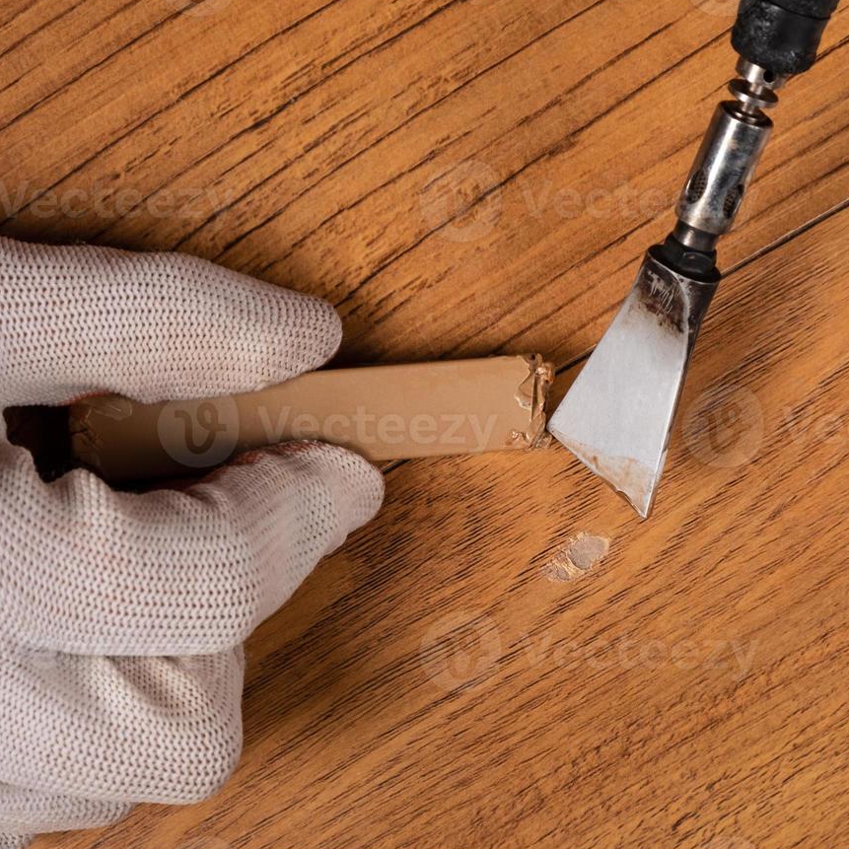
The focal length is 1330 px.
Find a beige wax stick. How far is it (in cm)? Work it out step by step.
Pixel: (321, 413)
Edges: (74, 444), (543, 395)
Size in the image = sqrt((543 - 74)^2 + (444 - 395)^2) = 472 px
True size ≈ 9.1 cm
Depth = focal length * true size / size in the image = 1330 * 9.1 / 472 = 25.6 cm
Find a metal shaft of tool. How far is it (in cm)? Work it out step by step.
Pixel: (727, 161)
Edges: (690, 248), (761, 70)
Size in the image = sqrt((761 - 690)^2 + (248 - 70)^2) = 192 px
True size ≈ 3.1 cm
Depth = focal length * true size / size in the image = 1330 * 3.1 / 192 = 21.5 cm
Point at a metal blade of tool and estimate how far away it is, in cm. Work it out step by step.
Pixel: (635, 381)
Edges: (606, 479), (670, 267)
Size in the image = sqrt((670 - 606)^2 + (479 - 267)^2) = 221 px
True size ≈ 3.9 cm
Depth = focal length * true size / size in the image = 1330 * 3.9 / 221 = 23.5 cm
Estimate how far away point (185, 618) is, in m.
0.230
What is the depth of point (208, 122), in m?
0.251
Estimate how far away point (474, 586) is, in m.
0.271
